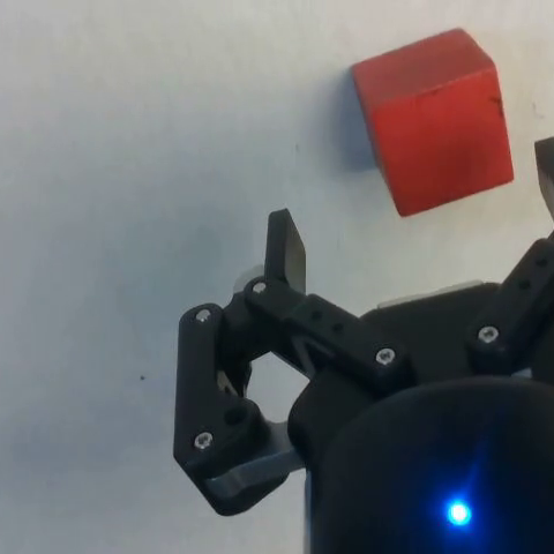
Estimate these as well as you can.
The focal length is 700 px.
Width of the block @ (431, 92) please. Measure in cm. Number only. 4.9
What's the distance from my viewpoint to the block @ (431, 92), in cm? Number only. 25.6
